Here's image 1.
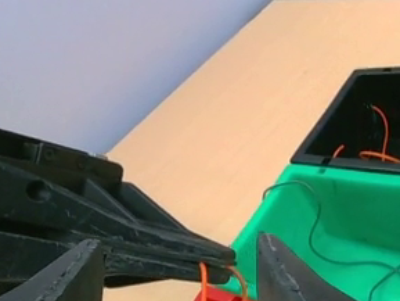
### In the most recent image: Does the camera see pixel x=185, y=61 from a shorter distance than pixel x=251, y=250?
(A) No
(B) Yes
A

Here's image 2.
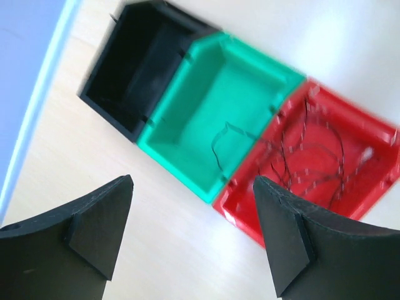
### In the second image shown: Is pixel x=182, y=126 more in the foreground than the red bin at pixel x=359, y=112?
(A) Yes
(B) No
B

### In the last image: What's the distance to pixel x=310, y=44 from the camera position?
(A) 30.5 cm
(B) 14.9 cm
A

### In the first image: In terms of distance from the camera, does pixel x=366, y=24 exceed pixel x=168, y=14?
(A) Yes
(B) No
B

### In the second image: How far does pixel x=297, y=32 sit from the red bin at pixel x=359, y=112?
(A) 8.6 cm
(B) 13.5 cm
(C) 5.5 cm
B

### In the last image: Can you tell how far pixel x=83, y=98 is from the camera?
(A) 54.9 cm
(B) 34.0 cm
B

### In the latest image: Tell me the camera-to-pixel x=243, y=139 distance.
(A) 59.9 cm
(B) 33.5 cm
B

